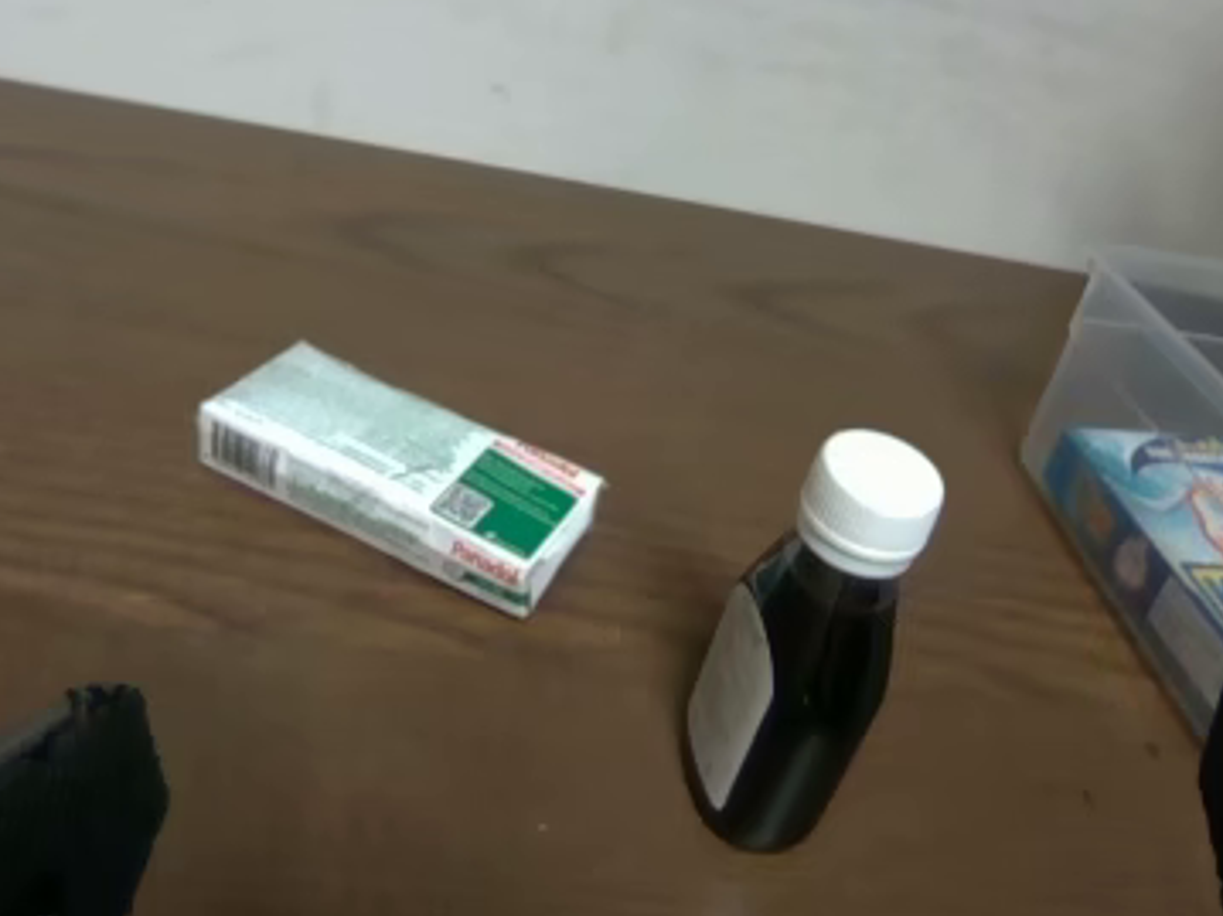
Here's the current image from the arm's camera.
Q: Would the bottle near (802,648) be in the half of this photo touching the neighbouring image if the neighbour went on the right?
A: Yes.
Q: Which side edge, right or left, would the box near (396,475) leave the frame through if it took the longest horizontal path out?
A: Right.
